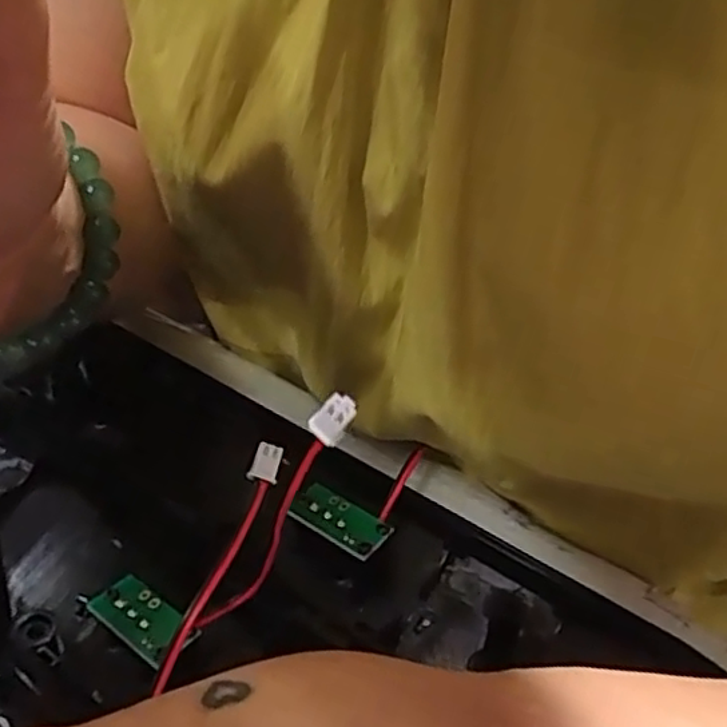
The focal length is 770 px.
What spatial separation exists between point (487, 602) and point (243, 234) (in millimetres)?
128

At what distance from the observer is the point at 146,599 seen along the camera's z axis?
21.3 cm

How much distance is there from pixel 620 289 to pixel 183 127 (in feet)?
0.40

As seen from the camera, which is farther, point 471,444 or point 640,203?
point 471,444

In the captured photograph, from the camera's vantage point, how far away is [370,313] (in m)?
0.22

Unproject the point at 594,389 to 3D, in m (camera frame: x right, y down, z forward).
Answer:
(0.055, 0.006, 0.184)

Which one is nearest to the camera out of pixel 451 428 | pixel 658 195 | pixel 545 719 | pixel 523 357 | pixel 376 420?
pixel 545 719

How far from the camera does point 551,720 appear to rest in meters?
0.13

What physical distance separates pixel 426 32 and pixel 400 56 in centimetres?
1.0

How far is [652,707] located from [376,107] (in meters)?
0.14

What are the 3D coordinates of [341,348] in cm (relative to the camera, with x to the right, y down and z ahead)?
(-0.7, -0.5, 23.7)

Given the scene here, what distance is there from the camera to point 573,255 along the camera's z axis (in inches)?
6.49

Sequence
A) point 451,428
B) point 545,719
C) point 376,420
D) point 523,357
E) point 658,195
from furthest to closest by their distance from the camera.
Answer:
point 376,420 > point 451,428 > point 523,357 > point 658,195 > point 545,719

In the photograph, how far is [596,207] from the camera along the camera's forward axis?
0.16 metres

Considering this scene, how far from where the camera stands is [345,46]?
0.17 meters

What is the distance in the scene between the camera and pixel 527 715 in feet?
0.42

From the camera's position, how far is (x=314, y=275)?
22.2cm

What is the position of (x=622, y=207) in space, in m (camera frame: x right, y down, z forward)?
(0.053, -0.032, 0.156)

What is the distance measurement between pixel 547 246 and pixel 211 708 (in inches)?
4.41

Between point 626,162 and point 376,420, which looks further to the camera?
point 376,420

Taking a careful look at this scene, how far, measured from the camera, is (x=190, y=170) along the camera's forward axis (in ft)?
0.69

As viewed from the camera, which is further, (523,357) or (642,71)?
(523,357)
